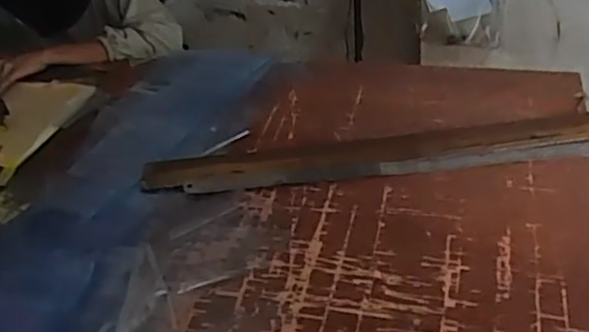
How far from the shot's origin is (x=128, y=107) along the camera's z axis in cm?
103.6

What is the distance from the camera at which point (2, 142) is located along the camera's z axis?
1.080 metres

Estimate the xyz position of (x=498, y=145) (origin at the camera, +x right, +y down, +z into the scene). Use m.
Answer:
(0.283, -0.028, 0.894)

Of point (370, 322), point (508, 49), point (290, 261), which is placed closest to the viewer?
point (370, 322)

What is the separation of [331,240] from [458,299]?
0.166m

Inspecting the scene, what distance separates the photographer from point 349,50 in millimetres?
1561

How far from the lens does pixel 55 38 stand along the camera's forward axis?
60.70 inches

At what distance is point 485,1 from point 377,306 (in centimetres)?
68.6

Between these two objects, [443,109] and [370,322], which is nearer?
[370,322]

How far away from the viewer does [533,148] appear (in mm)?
879

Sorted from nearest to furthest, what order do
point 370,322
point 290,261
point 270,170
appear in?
point 370,322
point 290,261
point 270,170

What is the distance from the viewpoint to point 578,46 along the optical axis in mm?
1107

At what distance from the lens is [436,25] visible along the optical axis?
1.215m

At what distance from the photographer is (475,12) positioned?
1178 millimetres

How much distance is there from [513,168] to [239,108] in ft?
1.327

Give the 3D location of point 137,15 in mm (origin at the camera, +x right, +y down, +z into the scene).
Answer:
(-318, -305, 1338)

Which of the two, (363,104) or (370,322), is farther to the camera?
(363,104)

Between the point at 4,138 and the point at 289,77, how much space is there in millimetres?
477

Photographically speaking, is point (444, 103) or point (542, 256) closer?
point (542, 256)

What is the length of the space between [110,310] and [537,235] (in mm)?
489

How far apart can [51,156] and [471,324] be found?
638mm

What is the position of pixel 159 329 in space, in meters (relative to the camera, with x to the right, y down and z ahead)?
(-0.142, 0.173, 0.700)

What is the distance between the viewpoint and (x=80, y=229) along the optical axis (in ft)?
2.694
